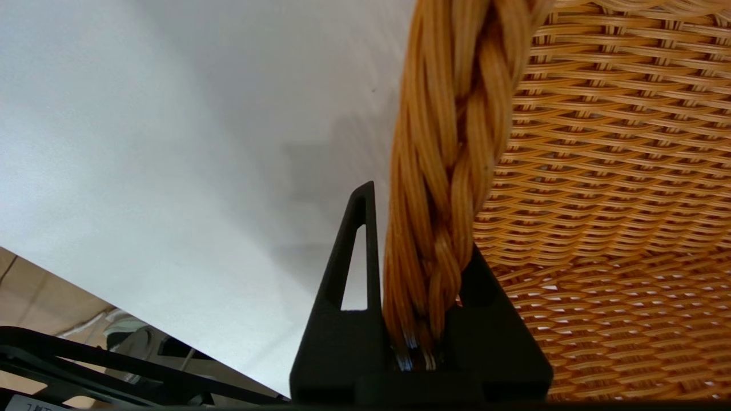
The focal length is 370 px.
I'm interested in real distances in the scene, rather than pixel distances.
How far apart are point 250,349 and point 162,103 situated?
15.4 cm

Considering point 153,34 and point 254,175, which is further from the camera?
point 254,175

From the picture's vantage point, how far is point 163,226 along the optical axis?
0.155m

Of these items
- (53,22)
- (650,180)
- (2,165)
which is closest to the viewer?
(53,22)

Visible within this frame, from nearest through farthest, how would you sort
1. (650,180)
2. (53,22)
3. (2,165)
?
(53,22) < (2,165) < (650,180)

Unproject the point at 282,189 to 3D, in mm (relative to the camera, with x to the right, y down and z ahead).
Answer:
(-37, -9, 153)

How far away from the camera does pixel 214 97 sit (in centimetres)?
12.5

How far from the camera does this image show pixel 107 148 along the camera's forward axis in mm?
130

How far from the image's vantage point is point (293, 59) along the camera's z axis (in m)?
0.122

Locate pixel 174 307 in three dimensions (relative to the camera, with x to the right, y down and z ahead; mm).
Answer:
(-101, 50, 187)

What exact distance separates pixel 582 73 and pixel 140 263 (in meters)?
0.193

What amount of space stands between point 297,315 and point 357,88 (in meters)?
0.133

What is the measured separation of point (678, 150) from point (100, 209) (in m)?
0.228

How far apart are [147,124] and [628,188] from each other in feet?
0.615

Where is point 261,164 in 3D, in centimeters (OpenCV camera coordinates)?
(-4.3, -1.8, 14.4)

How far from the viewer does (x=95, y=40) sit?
109 mm

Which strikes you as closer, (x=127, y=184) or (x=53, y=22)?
(x=53, y=22)

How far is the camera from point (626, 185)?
0.150 m

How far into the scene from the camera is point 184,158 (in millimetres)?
137

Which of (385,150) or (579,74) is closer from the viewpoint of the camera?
(579,74)

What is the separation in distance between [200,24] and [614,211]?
174 mm

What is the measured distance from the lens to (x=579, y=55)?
11.7 cm

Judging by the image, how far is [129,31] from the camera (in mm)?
109
